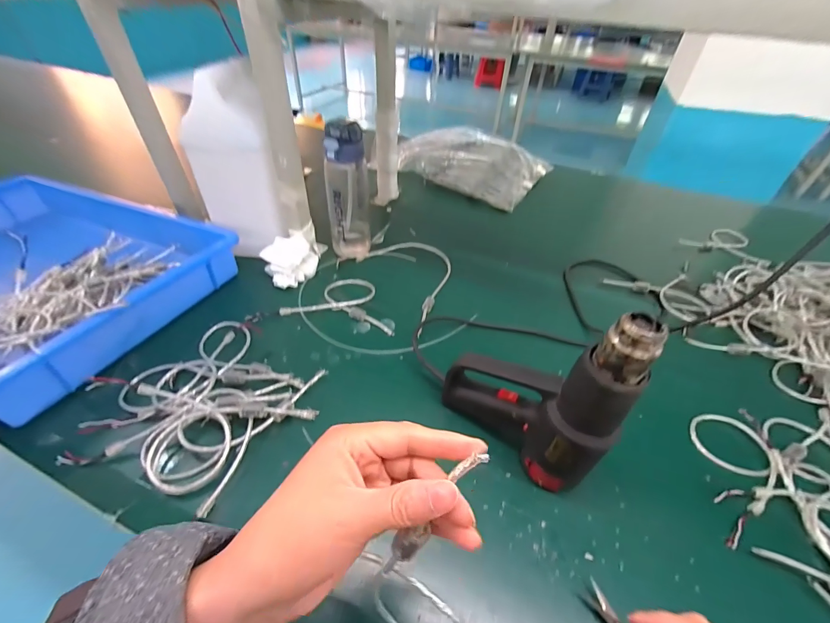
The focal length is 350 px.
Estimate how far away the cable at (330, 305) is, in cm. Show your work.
Opposite edges: (279, 310), (393, 332)
Real size ≈ 19.9 cm
Apparent size = √((393 − 279)² + (332 − 310)²) = 116 px
Depth = focal length × real size / apparent size = 350 × 19.9 / 116 = 60.0 cm
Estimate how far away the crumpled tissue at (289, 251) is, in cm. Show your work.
Opposite edges: (272, 280), (327, 246)
Real size ≈ 11.6 cm
Apparent size = √((327 − 272)² + (280 − 246)²) = 65 px
Depth = focal length × real size / apparent size = 350 × 11.6 / 65 = 62.5 cm
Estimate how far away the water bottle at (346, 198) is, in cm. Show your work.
Opposite edges: (342, 119), (353, 258)
Real size ≈ 25.3 cm
Apparent size = √((353 − 342)² + (258 − 119)²) = 139 px
Depth = focal length × real size / apparent size = 350 × 25.3 / 139 = 63.7 cm
